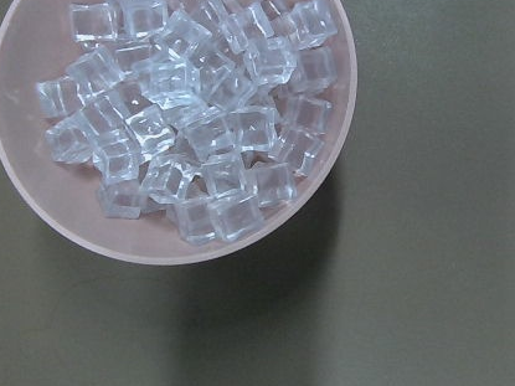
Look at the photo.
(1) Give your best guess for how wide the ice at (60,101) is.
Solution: 22 mm
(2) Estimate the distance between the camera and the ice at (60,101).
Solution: 345 mm
